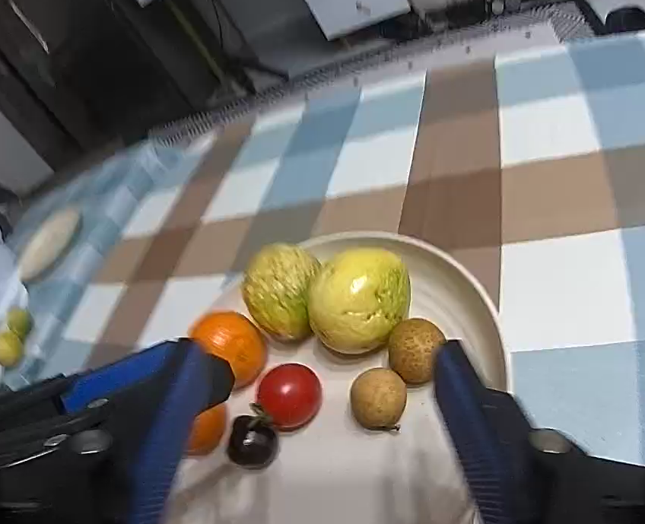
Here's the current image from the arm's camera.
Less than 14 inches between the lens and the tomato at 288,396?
yes

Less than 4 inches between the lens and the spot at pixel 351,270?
no

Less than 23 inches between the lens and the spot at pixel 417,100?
yes

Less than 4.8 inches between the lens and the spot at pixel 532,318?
no

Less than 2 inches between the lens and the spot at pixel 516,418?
no

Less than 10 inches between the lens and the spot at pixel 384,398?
yes

